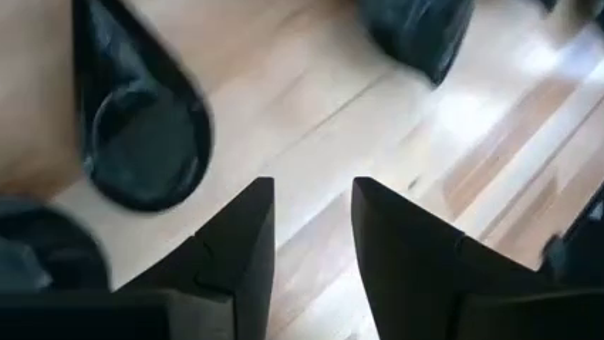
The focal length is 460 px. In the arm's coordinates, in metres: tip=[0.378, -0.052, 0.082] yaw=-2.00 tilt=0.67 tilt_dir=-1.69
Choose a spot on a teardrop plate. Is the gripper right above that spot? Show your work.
Teardrop plate: pixel (137, 87)
Going straight down, the gripper lands at: (174, 147)
Offset right in the picture ≈ -0.015 m
Offset up in the picture ≈ 0.023 m
Picture right, in the arm's axes = (cos(yaw), sin(yaw)) = (cos(-2.00), sin(-2.00)) = (-0.416, -0.909)
Picture up, in the arm's axes = (-sin(yaw), cos(yaw)) = (0.909, -0.416)
Move = offset right × picture right + offset up × picture up = -0.015 × (-0.416, -0.909) + 0.023 × (0.909, -0.416) = (0.027, 0.004) m
Goal = tip + move = (0.378, -0.052) + (0.027, 0.004) = (0.405, -0.048) m
Length of the move = √(0.027² + 0.004²) = 0.027 m
Lined up (within 0.02 m)? 0.027 ≥ 0.02, so no
